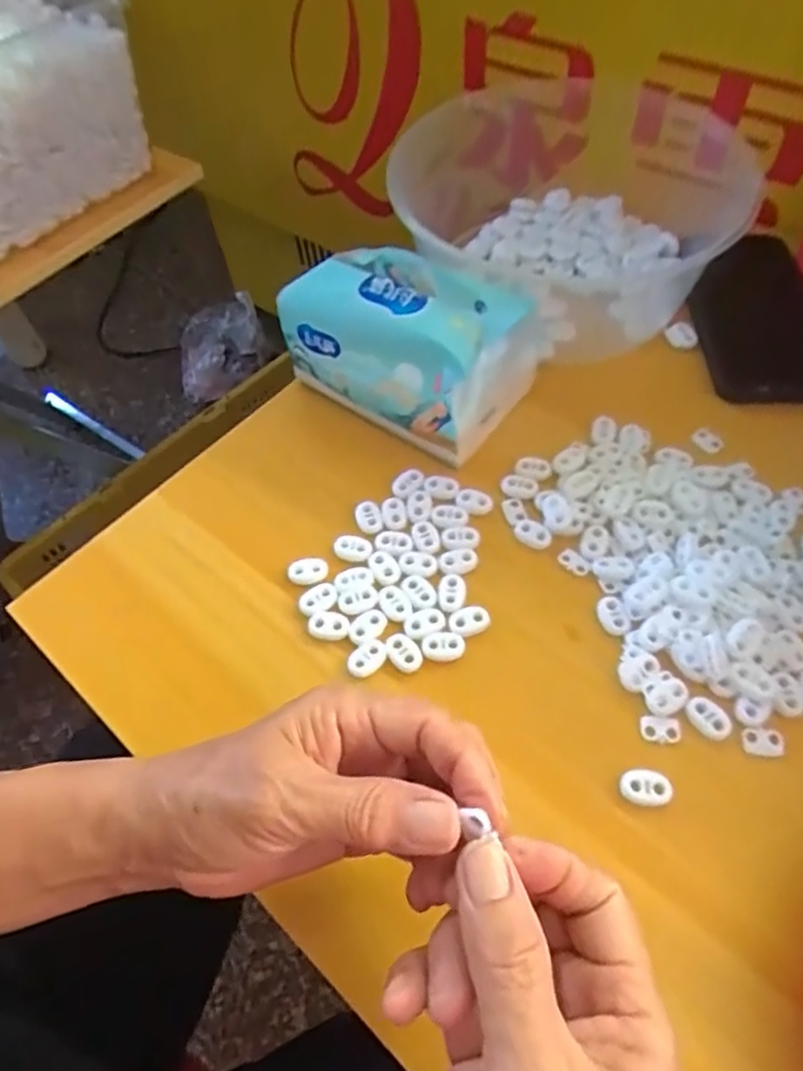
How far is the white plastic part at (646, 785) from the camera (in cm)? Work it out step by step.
Edge pixels: (619, 788), (673, 788)
Physical span ~ 2.5 cm
Span in pixels = 673 - 619 = 54 px
Focal length ~ 650 px
Distance = focal length * physical span / span in pixels = 650 * 2.5 / 54 = 30.1 cm
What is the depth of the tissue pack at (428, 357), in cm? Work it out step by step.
Edge pixels: (293, 281), (517, 404)
Physical span ~ 16.4 cm
Span in pixels = sqrt((517 - 293)**2 + (404 - 281)**2) = 256 px
Distance = focal length * physical span / span in pixels = 650 * 16.4 / 256 = 41.6 cm
